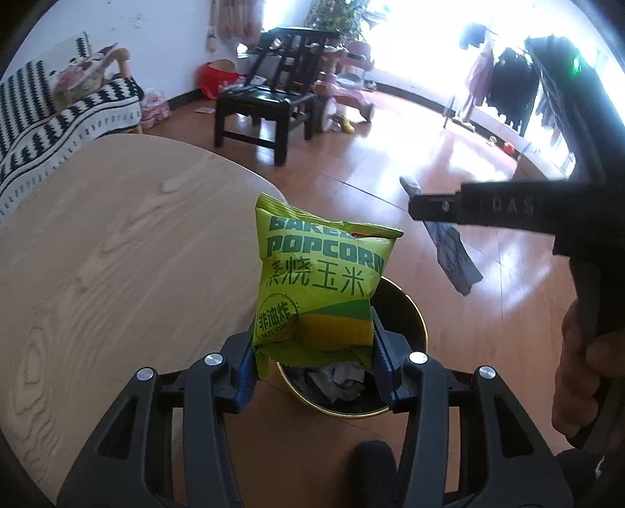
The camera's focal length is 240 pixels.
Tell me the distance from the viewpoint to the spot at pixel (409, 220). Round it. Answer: About 90 cm.
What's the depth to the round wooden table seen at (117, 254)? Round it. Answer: About 16 cm.
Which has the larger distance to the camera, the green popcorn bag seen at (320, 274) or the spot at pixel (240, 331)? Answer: The spot at pixel (240, 331).
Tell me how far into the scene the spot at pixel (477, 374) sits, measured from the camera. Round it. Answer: About 6 cm.
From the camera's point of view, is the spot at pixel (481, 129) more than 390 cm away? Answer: No.
